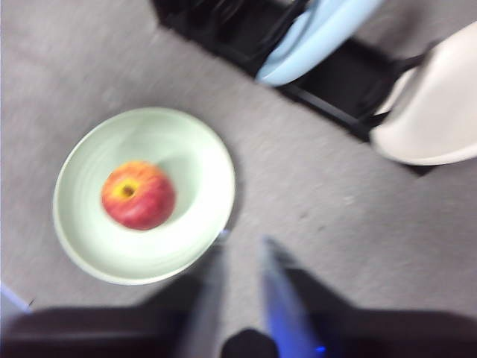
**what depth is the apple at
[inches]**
13.0 inches

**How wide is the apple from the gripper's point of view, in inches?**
2.8 inches

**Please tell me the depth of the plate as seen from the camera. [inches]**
16.0 inches

